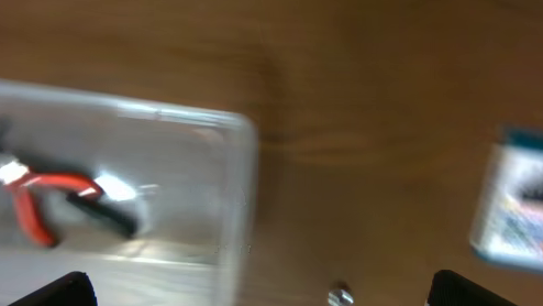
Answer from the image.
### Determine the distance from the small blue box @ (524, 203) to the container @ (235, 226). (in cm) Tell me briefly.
Roughly 31.2 centimeters.

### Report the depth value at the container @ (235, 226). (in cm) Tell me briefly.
About 38.5 centimeters.

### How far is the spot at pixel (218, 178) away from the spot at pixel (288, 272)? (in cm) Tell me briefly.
It's about 13.2 centimeters.

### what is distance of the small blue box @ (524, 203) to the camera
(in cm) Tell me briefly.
Roughly 39.1 centimeters from the viewpoint.

